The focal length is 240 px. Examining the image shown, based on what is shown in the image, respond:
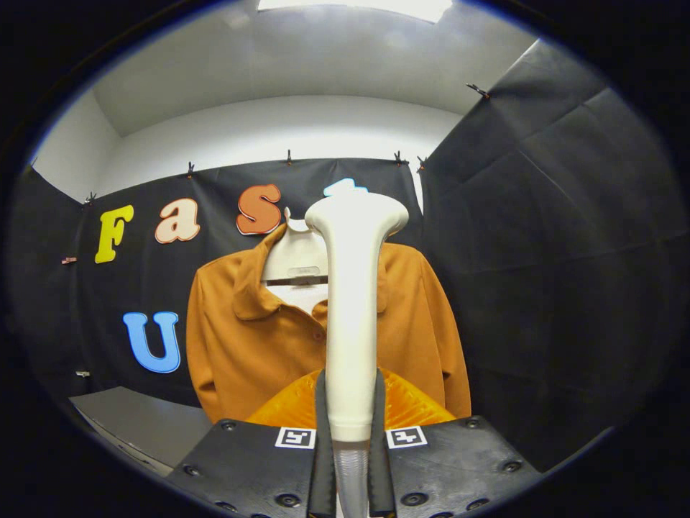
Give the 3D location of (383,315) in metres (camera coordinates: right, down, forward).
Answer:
(0.057, 0.095, 0.335)

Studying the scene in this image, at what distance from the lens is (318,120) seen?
1.20 meters

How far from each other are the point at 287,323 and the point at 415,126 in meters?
1.67

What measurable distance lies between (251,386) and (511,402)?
29.09 inches

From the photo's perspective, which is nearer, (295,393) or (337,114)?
(295,393)

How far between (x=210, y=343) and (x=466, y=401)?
0.44m

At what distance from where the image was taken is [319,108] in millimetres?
1230

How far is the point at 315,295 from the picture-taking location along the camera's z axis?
339 mm

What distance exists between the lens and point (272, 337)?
31.8cm

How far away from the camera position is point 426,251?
115.4 cm

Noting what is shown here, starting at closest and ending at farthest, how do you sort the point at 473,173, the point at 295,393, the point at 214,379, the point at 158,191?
1. the point at 295,393
2. the point at 214,379
3. the point at 473,173
4. the point at 158,191

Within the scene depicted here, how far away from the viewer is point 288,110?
3.869 feet

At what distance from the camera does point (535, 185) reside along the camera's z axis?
0.45 meters

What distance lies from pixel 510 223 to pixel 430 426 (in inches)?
28.61

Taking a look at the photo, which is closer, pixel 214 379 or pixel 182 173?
pixel 214 379

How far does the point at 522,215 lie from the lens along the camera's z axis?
0.53m

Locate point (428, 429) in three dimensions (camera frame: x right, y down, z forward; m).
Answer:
(0.030, 0.070, 0.059)

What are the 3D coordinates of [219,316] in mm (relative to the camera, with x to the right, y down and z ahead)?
(-200, 102, 326)

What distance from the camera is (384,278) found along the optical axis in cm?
35.3

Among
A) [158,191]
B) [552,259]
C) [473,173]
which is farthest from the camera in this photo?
[158,191]

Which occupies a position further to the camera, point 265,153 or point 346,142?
point 346,142

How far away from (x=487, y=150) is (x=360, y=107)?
1.10m

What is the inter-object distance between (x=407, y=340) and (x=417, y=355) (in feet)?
0.10
